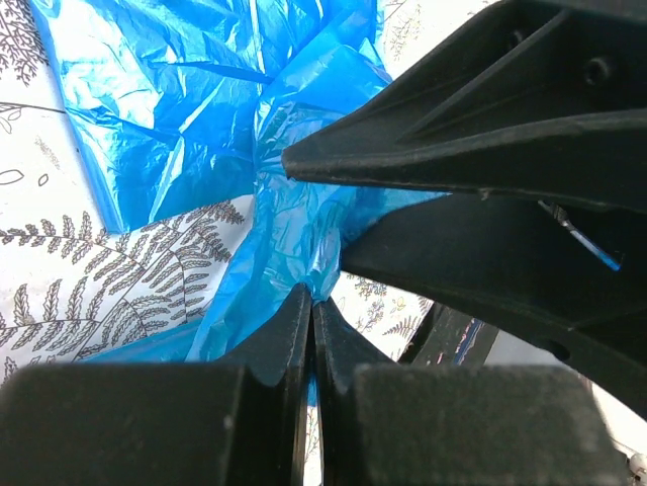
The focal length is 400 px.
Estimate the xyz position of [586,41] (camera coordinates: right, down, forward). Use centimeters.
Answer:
(6.2, -4.7, 9.0)

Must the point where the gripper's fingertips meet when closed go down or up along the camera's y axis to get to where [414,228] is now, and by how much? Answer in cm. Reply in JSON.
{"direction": "up", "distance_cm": 2.4}

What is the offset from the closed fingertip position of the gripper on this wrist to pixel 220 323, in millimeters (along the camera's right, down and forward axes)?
(-36, 12, 6)

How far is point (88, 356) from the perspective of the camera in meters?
0.144

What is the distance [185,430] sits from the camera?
1.19 inches

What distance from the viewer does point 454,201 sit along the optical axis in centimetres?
14.2

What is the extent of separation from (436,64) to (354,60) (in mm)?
93

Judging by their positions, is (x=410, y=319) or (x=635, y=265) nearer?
(x=635, y=265)

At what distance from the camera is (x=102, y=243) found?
142 mm

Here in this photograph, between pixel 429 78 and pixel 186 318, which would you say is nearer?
pixel 429 78

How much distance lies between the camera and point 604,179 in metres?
0.072

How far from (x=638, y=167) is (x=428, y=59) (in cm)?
6.5

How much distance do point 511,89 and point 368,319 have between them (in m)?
0.187

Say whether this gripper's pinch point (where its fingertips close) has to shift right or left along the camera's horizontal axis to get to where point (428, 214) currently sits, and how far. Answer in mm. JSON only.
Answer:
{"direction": "right", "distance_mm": 41}

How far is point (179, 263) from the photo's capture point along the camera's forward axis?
164 mm

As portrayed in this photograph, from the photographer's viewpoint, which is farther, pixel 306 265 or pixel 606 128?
pixel 306 265

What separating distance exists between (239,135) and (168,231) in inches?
2.03

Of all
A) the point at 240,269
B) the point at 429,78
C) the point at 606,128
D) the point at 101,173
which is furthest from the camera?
the point at 240,269

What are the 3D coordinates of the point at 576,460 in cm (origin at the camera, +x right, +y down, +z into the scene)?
(1.9, 1.6, 2.9)

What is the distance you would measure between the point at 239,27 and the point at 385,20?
10.7 centimetres

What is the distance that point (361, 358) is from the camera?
80 mm

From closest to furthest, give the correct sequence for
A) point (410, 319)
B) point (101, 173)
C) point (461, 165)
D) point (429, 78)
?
point (461, 165) → point (429, 78) → point (101, 173) → point (410, 319)

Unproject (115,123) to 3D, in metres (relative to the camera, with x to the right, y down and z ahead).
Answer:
(-0.069, -0.043, 0.136)

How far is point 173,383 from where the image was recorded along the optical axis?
33mm

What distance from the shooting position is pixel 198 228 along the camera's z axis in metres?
0.168

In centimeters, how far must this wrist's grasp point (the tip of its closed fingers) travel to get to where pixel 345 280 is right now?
9.3
